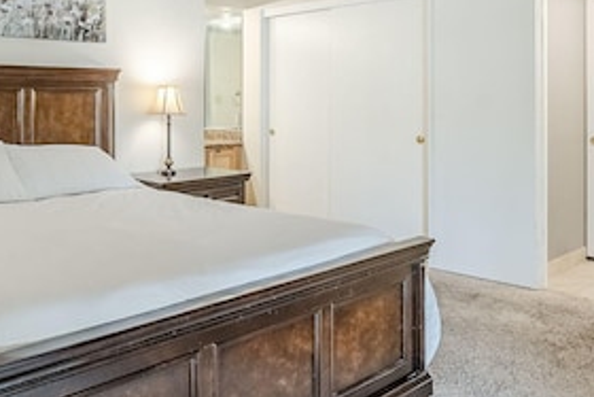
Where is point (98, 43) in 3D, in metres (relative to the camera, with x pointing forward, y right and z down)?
(4.01, -1.34, -1.04)

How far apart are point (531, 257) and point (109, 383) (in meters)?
3.55

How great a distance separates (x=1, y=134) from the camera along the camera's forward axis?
136 inches

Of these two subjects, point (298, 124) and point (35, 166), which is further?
point (298, 124)

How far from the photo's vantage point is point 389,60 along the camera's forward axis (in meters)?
5.06

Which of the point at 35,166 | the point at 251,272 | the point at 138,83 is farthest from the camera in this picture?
the point at 138,83

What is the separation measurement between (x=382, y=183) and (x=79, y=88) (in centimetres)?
258

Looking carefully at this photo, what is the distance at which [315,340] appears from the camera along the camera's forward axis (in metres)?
2.17

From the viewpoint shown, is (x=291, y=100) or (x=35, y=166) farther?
(x=291, y=100)

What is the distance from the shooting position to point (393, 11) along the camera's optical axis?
4.98 meters

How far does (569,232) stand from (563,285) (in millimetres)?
699

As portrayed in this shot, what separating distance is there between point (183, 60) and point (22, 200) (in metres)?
1.92

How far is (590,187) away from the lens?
214 inches

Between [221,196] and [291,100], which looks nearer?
[221,196]

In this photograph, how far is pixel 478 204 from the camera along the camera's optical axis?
4.69 meters

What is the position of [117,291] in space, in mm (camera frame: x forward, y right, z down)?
(1719, -497, 251)

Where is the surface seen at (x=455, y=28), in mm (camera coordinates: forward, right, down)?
(4608, 1131, -1250)

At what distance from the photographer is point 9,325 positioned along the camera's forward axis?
149cm

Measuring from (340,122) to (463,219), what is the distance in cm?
133

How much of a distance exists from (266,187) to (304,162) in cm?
54

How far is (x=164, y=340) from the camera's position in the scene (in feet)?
5.49

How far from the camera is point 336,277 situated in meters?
2.17

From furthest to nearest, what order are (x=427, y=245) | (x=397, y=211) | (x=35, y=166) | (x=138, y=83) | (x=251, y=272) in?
(x=397, y=211) > (x=138, y=83) > (x=35, y=166) > (x=427, y=245) > (x=251, y=272)
